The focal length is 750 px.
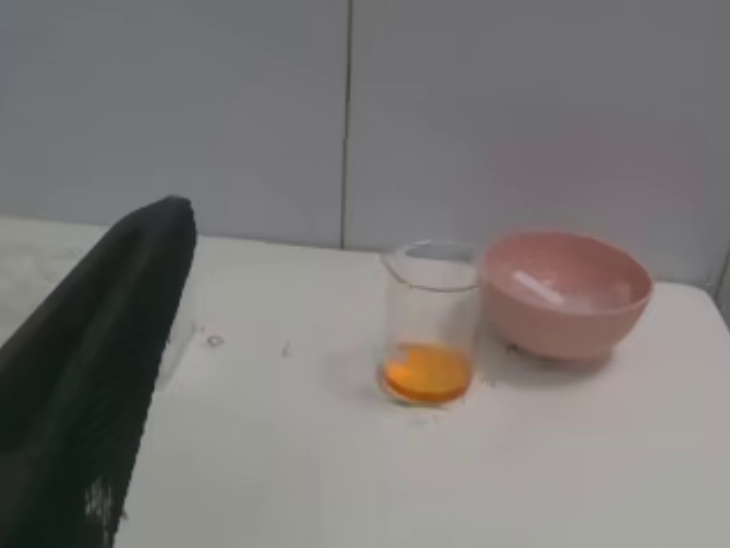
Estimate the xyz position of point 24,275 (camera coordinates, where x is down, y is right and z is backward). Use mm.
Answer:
(1, -316, -712)

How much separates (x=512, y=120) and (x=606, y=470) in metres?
0.343

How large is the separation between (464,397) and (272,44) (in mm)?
371

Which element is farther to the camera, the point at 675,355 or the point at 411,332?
the point at 675,355

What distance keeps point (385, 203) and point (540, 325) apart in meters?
0.247

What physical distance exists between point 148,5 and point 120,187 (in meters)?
0.194

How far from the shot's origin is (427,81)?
2.308 ft

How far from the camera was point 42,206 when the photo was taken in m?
0.820

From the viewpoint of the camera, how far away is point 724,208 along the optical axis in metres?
0.724

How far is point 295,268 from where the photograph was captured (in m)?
0.767

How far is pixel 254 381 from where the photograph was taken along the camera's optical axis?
1.968 ft

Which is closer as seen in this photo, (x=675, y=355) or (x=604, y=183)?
(x=675, y=355)

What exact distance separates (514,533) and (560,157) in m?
0.386

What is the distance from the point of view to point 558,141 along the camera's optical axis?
28.09 inches

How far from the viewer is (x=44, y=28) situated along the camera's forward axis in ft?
2.369

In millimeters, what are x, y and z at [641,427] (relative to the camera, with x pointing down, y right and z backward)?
(118, 213, -565)

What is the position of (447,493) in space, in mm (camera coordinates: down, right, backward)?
(147, 56, -500)

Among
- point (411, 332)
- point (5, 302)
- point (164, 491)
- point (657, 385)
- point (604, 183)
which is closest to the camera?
point (164, 491)

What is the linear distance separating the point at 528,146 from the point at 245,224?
0.307 m

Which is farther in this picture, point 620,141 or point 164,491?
point 620,141

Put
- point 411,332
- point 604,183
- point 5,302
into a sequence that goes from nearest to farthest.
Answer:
1. point 411,332
2. point 5,302
3. point 604,183

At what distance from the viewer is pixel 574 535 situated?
472 mm

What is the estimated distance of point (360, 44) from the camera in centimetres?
69.4
